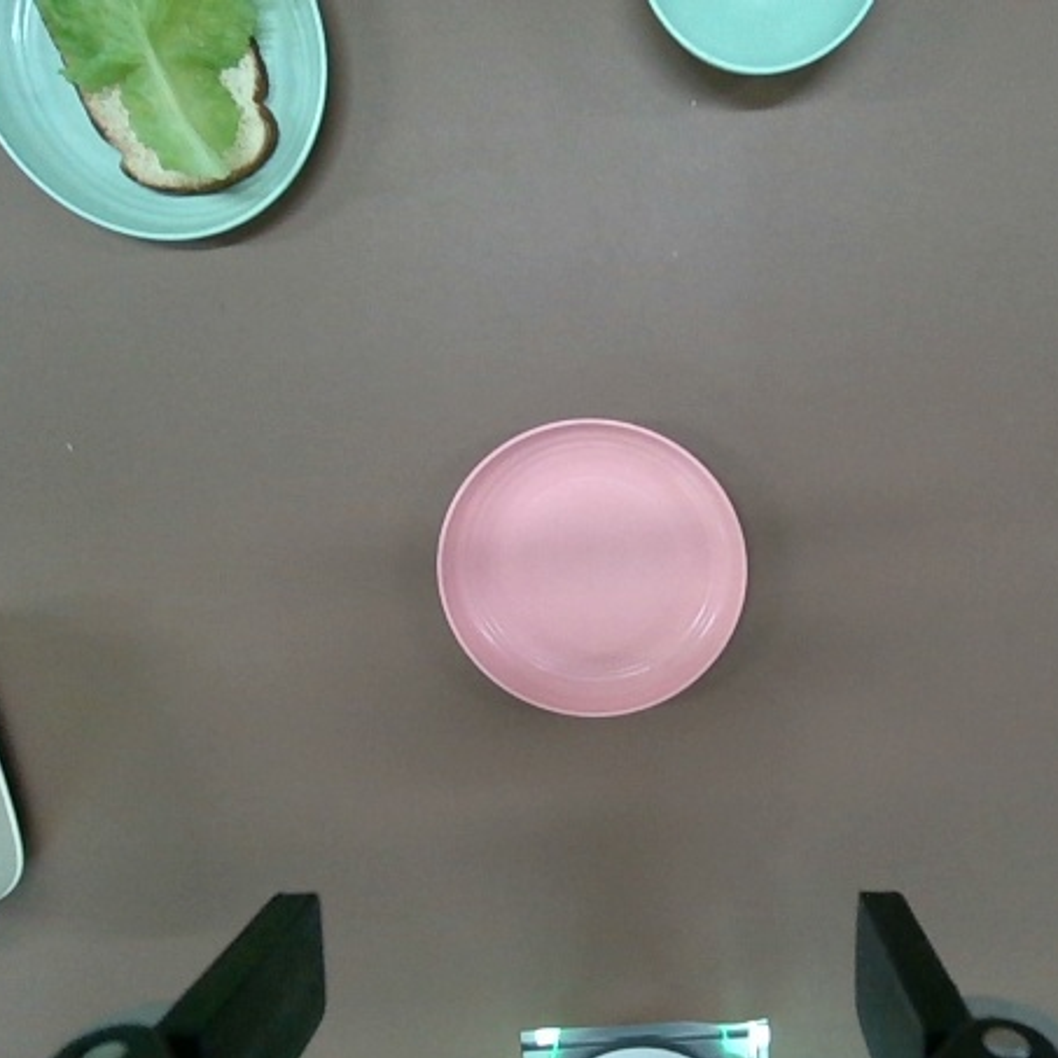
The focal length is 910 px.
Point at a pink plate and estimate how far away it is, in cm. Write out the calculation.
Pixel: (592, 547)
Opposite edges: (440, 568), (746, 568)
Size in the image = 746 - 440 = 306 px
Actual size ≈ 19.7 cm
Distance = focal length * actual size / size in the image = 910 * 19.7 / 306 = 58.6 cm
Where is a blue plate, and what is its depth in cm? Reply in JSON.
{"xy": [38, 117], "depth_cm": 51.5}
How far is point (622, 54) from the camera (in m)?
0.522
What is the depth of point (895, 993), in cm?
12.3
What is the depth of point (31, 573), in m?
0.602
